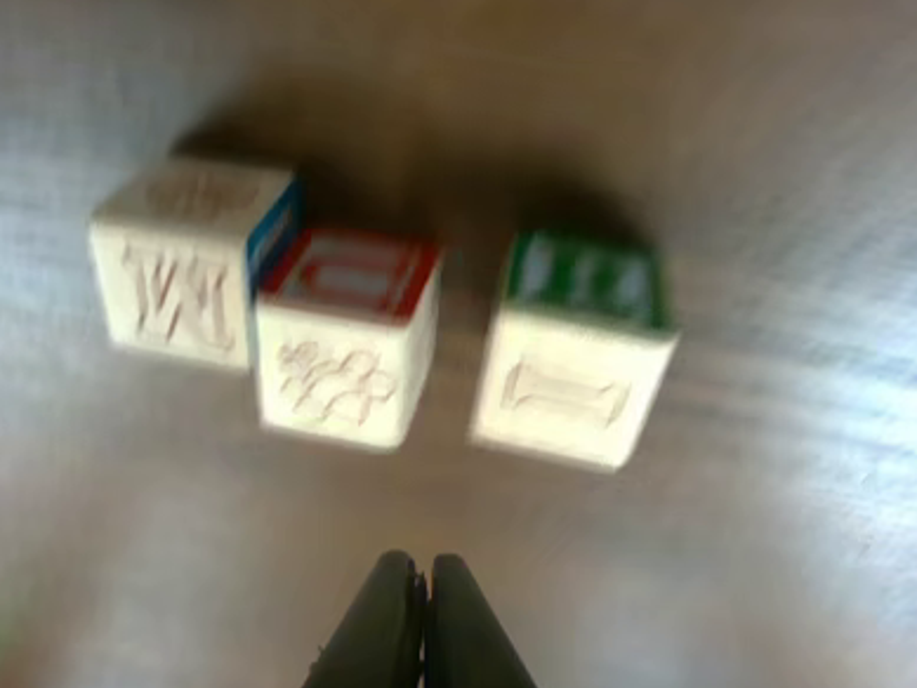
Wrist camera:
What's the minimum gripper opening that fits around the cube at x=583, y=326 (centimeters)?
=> Approx. 3.0 cm.
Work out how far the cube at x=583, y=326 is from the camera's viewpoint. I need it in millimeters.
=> Approx. 127 mm.
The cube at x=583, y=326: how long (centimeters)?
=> Approx. 4.1 cm.
